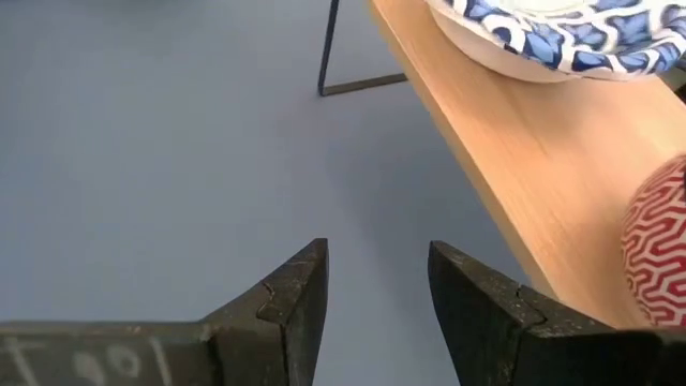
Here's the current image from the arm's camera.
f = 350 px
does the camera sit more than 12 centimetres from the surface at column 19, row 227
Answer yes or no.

yes

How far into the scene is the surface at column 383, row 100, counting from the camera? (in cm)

42.2 centimetres

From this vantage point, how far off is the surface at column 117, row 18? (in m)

0.406 metres

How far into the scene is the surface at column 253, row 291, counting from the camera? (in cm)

7.2 centimetres

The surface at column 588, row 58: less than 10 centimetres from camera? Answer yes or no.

no

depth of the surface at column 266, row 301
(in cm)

6.6 centimetres

